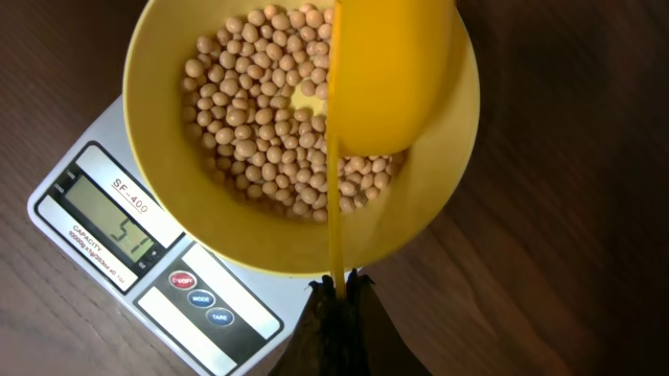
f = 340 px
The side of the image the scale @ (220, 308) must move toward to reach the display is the left.
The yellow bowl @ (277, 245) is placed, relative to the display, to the right in this shot.
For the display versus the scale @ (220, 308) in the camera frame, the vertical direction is up.
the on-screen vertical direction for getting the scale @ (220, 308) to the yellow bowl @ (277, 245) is up
